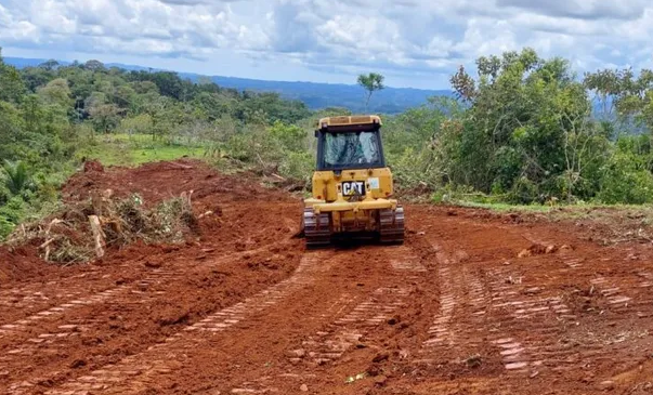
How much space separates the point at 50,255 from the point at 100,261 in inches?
28.0

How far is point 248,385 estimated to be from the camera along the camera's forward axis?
199 inches

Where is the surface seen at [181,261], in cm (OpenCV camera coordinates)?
(-223, 98, 1004)

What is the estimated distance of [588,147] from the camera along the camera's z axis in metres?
17.1

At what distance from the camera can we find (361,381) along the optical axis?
16.1 feet

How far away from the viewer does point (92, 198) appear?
11.4m

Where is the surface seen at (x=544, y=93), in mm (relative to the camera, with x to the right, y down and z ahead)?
(6124, -2925, 18112)

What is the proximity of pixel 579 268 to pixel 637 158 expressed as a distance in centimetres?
1052

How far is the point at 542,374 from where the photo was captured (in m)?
4.43

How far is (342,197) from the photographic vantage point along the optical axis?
36.7 ft

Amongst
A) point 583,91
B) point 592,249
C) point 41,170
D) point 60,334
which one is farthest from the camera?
point 41,170

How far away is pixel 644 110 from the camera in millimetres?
19909

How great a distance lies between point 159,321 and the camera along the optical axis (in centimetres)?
671

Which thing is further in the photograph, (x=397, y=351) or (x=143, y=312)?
(x=143, y=312)

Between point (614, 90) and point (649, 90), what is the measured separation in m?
1.15

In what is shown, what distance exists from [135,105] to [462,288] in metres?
54.2

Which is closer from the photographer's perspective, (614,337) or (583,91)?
(614,337)

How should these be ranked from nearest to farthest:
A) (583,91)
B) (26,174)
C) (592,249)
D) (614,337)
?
(614,337), (592,249), (583,91), (26,174)

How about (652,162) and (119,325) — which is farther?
(652,162)

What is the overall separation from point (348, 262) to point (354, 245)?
5.57 feet

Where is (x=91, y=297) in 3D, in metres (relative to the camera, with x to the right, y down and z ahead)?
(-2.75, 1.17, 7.67)

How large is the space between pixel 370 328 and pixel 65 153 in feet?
103

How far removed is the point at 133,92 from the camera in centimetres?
6743
